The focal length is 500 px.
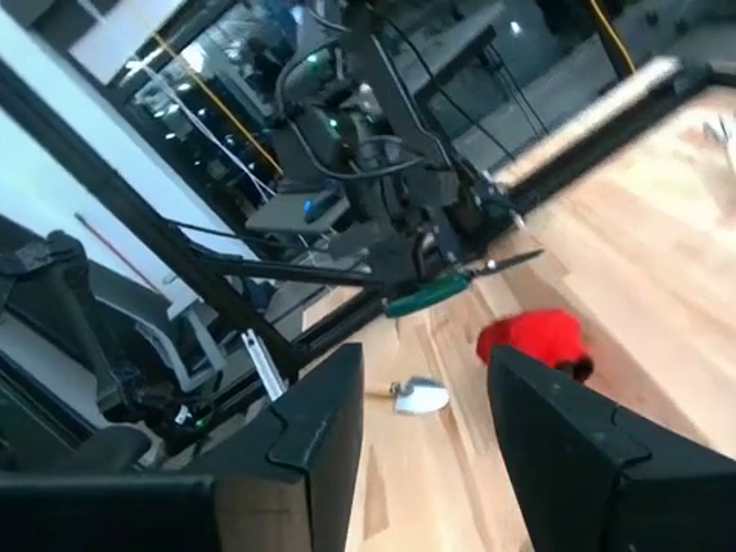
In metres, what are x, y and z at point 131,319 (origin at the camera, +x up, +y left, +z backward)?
(-0.178, 0.963, -2.061)

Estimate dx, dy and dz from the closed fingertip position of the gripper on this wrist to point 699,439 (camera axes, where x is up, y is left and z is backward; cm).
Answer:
(-9.8, -22.2, -23.5)

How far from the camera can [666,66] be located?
73.9 centimetres

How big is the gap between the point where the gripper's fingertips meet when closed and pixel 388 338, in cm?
60.5

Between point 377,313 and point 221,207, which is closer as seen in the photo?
point 377,313

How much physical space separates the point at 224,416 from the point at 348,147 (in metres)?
0.55

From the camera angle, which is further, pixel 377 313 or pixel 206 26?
pixel 206 26

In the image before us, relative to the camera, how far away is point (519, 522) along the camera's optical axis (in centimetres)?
38.5

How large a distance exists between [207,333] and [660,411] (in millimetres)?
1932

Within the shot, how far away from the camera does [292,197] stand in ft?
4.60

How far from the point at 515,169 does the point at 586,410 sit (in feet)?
2.62

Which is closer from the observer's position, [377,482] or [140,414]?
[377,482]

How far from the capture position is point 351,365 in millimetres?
92

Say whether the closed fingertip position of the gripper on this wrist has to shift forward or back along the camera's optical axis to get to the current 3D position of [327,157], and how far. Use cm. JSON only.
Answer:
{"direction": "forward", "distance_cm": 35.1}

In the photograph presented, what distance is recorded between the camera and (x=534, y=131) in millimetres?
3054

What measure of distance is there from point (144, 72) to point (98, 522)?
3841 millimetres

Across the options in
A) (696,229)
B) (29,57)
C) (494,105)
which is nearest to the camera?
(696,229)

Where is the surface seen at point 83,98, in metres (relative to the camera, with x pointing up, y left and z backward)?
(1.138, 1.825, -3.251)

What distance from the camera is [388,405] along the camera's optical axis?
1.958 ft

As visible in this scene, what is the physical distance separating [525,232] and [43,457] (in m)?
2.68

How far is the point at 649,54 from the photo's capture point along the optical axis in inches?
111.00

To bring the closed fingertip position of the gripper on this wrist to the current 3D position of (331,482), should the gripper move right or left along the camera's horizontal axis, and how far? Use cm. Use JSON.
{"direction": "left", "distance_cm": 2.0}

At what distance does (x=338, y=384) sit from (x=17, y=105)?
695 mm

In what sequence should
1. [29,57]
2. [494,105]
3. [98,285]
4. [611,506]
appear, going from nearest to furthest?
[611,506] → [98,285] → [29,57] → [494,105]

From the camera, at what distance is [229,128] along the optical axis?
11.546 feet

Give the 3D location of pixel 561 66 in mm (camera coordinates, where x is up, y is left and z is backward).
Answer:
(1511, -1402, -3529)

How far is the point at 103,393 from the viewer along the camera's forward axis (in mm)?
800
